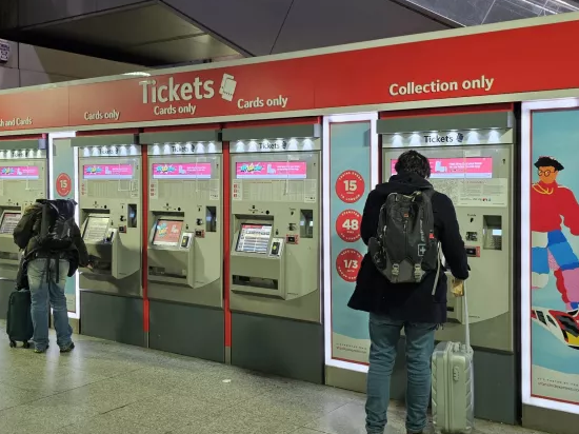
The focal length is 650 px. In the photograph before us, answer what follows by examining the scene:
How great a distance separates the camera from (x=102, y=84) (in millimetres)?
6047

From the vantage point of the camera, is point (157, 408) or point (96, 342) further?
point (96, 342)

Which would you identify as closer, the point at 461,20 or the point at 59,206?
the point at 59,206

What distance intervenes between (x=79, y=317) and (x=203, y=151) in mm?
2262

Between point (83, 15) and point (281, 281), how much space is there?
17.4 feet

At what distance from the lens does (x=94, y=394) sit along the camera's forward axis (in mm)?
4658

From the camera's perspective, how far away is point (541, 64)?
4.01 metres

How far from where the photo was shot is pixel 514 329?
168 inches

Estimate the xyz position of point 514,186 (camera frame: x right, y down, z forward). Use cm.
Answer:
(142, -20, 424)

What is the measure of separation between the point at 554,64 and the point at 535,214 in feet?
3.00

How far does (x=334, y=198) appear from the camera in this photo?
4.91 meters

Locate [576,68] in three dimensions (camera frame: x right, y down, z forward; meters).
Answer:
(1.68, -0.87, 3.90)

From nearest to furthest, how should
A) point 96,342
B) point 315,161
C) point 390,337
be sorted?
1. point 390,337
2. point 315,161
3. point 96,342

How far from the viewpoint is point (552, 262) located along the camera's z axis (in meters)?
4.15

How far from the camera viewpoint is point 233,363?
548 centimetres

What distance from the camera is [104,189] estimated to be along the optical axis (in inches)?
243

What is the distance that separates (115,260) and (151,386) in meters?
1.51

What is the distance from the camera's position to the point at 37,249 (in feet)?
18.2

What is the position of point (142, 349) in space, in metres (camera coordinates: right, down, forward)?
(-1.35, 1.21, 5.96)

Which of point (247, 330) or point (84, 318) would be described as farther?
point (84, 318)

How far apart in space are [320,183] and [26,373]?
2761mm

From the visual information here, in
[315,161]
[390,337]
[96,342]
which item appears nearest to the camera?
[390,337]

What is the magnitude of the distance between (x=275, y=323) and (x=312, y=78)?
1934 mm
